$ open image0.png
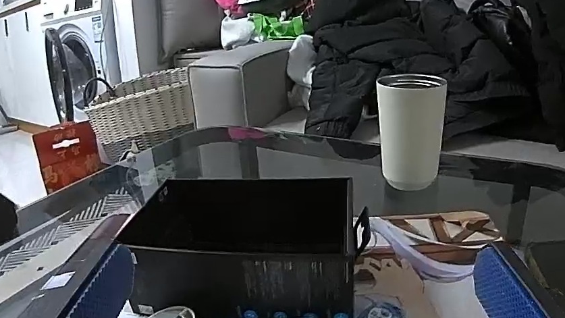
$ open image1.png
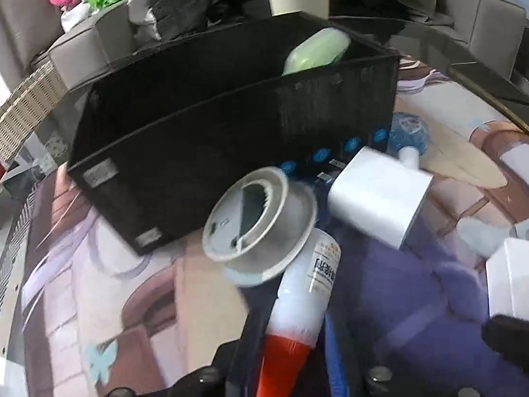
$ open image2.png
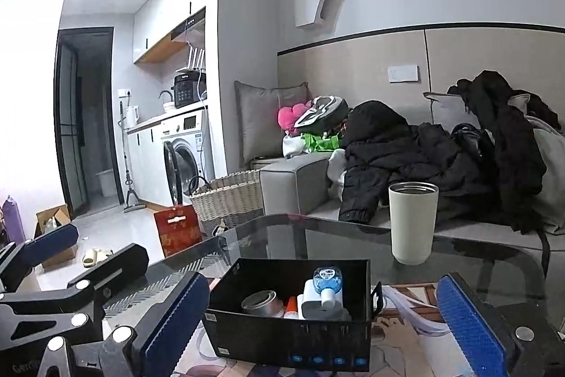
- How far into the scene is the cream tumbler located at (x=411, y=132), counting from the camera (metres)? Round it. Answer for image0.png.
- 0.46m
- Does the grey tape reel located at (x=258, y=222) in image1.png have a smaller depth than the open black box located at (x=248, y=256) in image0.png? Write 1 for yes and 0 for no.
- 1
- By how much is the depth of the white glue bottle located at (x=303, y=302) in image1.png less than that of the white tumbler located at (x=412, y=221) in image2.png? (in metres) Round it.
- 0.31m
